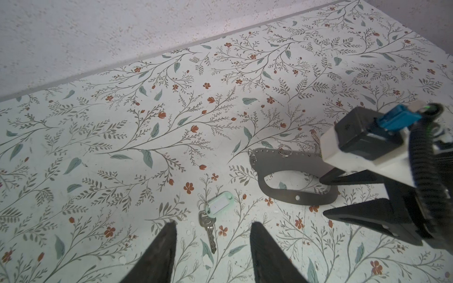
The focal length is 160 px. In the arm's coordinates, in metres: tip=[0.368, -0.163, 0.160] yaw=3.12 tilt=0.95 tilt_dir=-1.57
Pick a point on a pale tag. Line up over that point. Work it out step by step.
Pale tag: at (215, 208)
Spot straight below the gripper: (213, 230)
Gap right in the picture ≈ 0.003 m
Gap up in the picture ≈ 0.028 m
Picture right, in the arm's axes = (cos(yaw), sin(yaw)) = (cos(3.12), sin(3.12)) = (-1.000, 0.022)
Picture up, in the arm's axes = (-sin(yaw), cos(yaw)) = (-0.022, -1.000)
Move = gap right × picture right + gap up × picture up = 0.003 × (-1.000, 0.022) + 0.028 × (-0.022, -1.000) = (-0.004, -0.028) m
New position = tip + move = (0.368, -0.163) + (-0.004, -0.028) = (0.364, -0.191) m
Length of the move = √((-0.004)² + (-0.028)²) = 0.028 m
Lined up before moving (within 0.02 m)? 0.028 ≥ 0.02, so no
